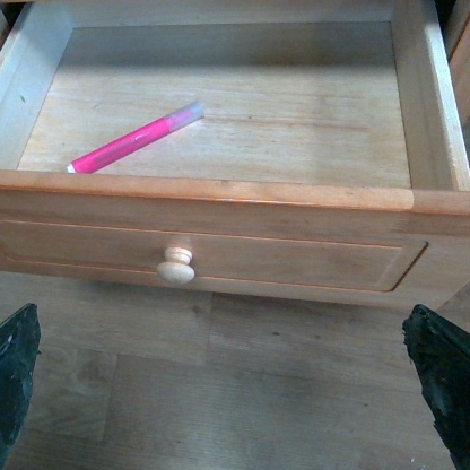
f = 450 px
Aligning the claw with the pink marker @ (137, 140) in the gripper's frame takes 1.7 inches to the left and 2.7 inches down.
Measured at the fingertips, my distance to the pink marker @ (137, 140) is 11.8 inches.
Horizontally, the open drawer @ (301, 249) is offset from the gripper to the right.
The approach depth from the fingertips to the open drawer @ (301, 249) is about 5.7 inches.
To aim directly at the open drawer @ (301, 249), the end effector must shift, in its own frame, down.
